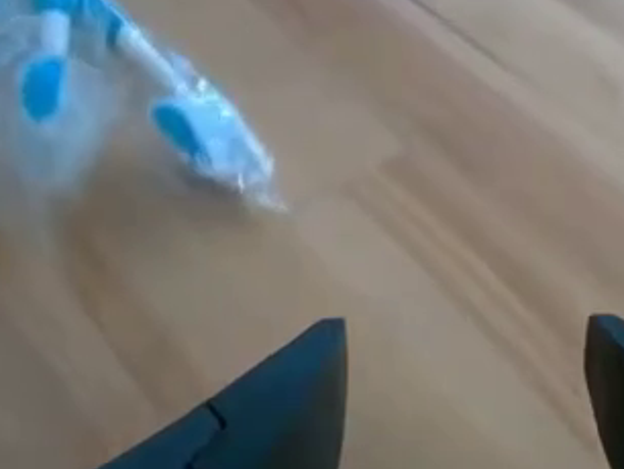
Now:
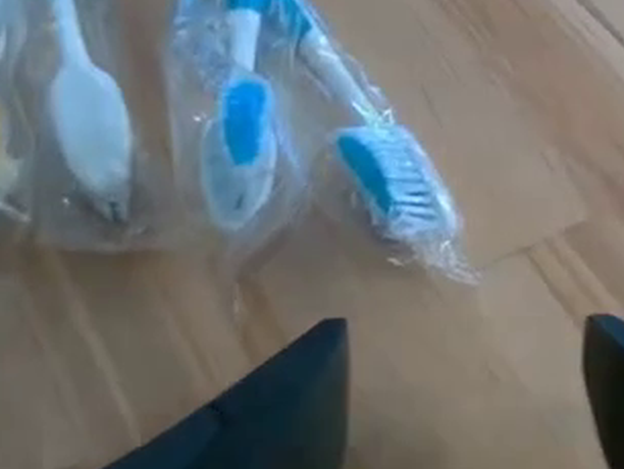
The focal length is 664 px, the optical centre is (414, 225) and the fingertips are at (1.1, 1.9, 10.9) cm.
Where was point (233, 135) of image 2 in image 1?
[31, 97]
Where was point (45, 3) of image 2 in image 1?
out of view
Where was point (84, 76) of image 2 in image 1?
out of view
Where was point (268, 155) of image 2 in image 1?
[69, 110]
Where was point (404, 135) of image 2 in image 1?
[215, 98]
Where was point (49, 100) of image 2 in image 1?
out of view
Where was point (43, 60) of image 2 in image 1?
out of view
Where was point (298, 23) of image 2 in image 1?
[107, 19]
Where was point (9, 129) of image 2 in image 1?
out of view
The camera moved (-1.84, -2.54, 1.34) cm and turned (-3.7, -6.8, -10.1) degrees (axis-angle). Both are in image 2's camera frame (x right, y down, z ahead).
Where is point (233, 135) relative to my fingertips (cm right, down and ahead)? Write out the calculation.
Same point in image 1: (31, 97)
Lens distortion: small
Corrected for the turn = (31, 97) rotated by (3.7, 6.8, 10.1) degrees = (154, 4)
Parallax in y = 4 − 135 = -131 px
Pixels from centre = 4 − 225 = -221 px
Depth = (focal length × move down − pixels from centre × move ahead) ÷ parallax = (664 × (-2.54) − (-221) × 1.34) ÷ (-131) = (-1686.56 − (-296.14)) ÷ (-131) = -1390.42 ÷ (-131) = 10.6 cm
Right of the camera = (x − centre x) × depth ÷ focal length = (233 − 414) × 10.6 ÷ 664 = -2.9 cm
Down from the camera = (y − centre y) × depth ÷ focal length = (135 − 225) × 10.6 ÷ 664 = -1.4 cm
Offset = (right, down, depth) − fingertips = (-2.9, -1.4, 10.6) − (1.1, 1.9, 10.9) = (-4.0, -3.3, -0.3) cm
Is that point where the fingertips would close? no
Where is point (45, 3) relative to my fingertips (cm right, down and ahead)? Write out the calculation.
Same point in image 1: out of view, so can't triangulate
Depth by eye ≈ 13.9 cm
Right of the camera = (x − centre x) × depth ÷ focal length = (45 − 414) × 13.9 ÷ 664 = -7.7 cm
Down from the camera = (y − centre y) × depth ÷ focal length = (3 − 225) × 13.9 ÷ 664 = -4.6 cm
Offset = (right, down, depth) − fingertips = (-7.7, -4.6, 13.9) − (1.1, 1.9, 10.9) = (-8.8, -6.5, 3.0) cm
Is that point where the fingertips would close? no
